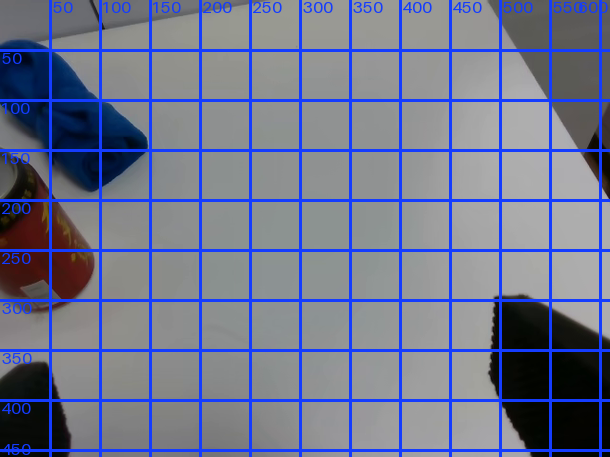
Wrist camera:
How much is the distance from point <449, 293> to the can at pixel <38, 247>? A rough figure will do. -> distance from point <449, 293> to the can at pixel <38, 247> is roughly 289 millimeters
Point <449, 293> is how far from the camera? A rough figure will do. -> The z-distance from the camera to point <449, 293> is 355 millimeters.
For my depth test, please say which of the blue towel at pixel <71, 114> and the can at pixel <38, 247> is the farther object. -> Out of the blue towel at pixel <71, 114> and the can at pixel <38, 247>, the one further from the camera is the blue towel.
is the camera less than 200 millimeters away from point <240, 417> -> no
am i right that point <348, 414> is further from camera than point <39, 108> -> no
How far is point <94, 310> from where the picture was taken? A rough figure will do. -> The camera sees point <94, 310> at a depth of 365 millimeters.
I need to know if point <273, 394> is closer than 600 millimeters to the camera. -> yes
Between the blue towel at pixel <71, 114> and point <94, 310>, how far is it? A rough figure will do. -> A string stretched from point <94, 310> to the blue towel at pixel <71, 114> would measure 166 millimeters.
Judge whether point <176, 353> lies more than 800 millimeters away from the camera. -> no
